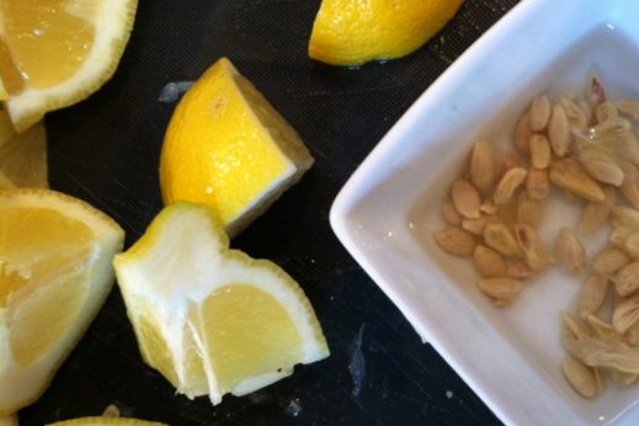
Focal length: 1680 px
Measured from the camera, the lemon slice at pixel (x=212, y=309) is 365 mm away.
